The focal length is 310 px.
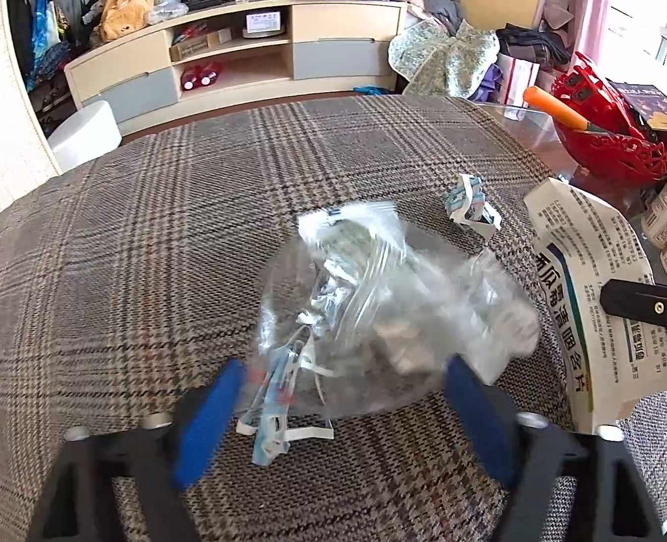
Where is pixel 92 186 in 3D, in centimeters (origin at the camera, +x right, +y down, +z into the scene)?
(-24.5, -8.7, 22.9)

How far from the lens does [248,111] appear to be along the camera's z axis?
29.4cm

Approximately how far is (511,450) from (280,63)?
1.564 m

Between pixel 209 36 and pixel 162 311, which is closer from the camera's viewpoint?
pixel 162 311

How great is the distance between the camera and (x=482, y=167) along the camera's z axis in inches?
9.69

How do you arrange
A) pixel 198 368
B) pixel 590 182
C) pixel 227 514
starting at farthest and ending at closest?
pixel 590 182 → pixel 198 368 → pixel 227 514

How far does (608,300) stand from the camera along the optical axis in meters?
0.107

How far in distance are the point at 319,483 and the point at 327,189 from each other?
0.185 m

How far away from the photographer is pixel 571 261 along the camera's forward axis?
12.8 cm

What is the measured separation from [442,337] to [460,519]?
0.091 metres

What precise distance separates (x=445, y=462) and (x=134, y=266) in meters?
0.215

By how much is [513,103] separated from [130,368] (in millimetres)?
1695

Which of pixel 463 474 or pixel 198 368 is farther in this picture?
pixel 198 368

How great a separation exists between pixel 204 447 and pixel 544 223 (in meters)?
0.183

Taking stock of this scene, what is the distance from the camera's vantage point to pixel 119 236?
0.620 ft

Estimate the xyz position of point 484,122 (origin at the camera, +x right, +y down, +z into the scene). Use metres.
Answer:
(0.180, -0.181, 0.303)

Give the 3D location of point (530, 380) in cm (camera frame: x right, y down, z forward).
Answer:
(10.9, 6.0, 13.5)

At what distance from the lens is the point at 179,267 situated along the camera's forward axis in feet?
0.571

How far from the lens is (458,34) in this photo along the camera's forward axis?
1086mm

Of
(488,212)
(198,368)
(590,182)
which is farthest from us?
(590,182)

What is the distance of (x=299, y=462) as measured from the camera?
0.115 metres

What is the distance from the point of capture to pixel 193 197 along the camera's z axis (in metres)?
0.211

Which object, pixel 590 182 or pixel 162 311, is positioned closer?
pixel 162 311
